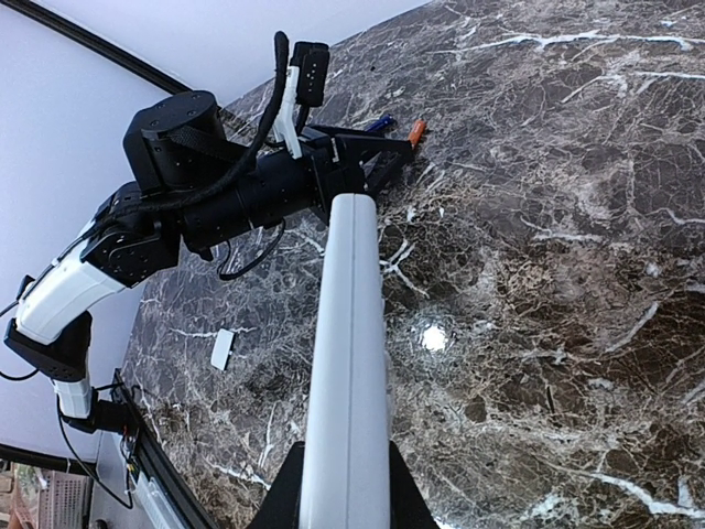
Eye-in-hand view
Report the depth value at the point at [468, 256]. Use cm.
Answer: Roughly 26.4 cm from the viewpoint.
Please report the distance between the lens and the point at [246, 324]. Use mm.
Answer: Somewhere near 437 mm.
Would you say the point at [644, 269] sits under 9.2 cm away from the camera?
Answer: Nope
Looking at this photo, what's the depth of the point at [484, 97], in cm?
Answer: Depth: 30.0 cm.
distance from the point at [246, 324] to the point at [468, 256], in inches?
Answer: Just about 11.0 in.
